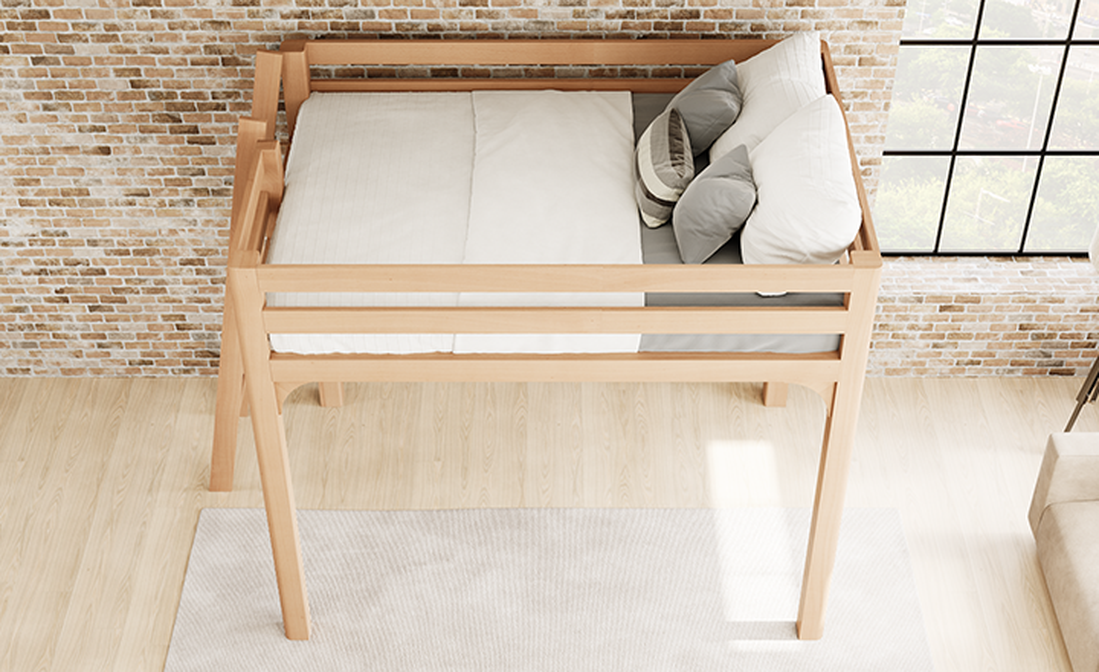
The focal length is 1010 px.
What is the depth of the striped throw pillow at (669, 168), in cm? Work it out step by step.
Opposite edges: (664, 110), (664, 224)
Physical size ≈ 33.9 cm
Apparent size = 224 − 110 = 114 px
Distance from the camera = focal length × physical size / apparent size = 1010 × 33.9 / 114 = 300.3 cm
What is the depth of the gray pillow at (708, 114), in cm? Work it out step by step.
Opposite edges: (666, 109), (734, 62)
Physical size ≈ 26.0 cm
Apparent size = √((734 − 666)² + (109 − 62)²) = 83 px
Distance from the camera = focal length × physical size / apparent size = 1010 × 26.0 / 83 = 316.4 cm
